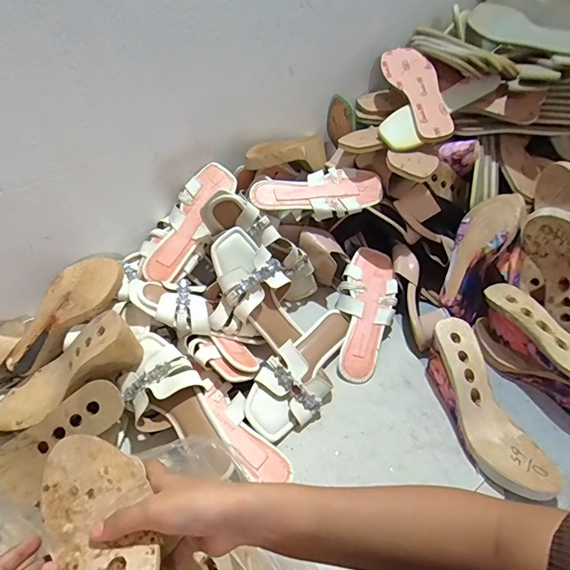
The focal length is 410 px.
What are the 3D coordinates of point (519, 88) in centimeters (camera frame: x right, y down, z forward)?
(40.1, -33.6, 69.9)

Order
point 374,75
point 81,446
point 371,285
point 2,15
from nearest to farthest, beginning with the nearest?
point 81,446 → point 2,15 → point 371,285 → point 374,75

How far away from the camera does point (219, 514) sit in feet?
1.024

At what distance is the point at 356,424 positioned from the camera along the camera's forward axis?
59.8 cm

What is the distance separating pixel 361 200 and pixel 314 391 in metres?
0.344

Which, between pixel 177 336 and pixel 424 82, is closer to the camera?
pixel 177 336

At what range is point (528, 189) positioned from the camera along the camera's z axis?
0.744m

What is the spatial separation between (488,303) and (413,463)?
0.902ft

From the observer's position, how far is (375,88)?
0.843m

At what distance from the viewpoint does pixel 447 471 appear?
1.812ft

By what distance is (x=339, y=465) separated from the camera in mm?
555

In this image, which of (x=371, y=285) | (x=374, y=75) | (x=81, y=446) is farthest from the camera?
(x=374, y=75)

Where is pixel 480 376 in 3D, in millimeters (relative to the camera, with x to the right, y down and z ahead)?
(283, 133, 599)

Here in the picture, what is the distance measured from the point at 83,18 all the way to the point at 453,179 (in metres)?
0.642

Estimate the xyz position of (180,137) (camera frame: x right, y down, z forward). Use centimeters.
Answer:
(-17.1, -24.1, 66.4)

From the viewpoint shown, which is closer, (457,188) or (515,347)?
(515,347)

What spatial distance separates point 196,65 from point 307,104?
0.816 feet

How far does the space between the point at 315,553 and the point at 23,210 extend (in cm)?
56.7

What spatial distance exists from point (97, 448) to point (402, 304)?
0.532 m

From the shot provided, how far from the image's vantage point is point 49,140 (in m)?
0.548

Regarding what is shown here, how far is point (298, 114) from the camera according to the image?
78.8 centimetres

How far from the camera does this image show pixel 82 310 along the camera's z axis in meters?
0.600

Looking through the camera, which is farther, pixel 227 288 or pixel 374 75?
pixel 374 75
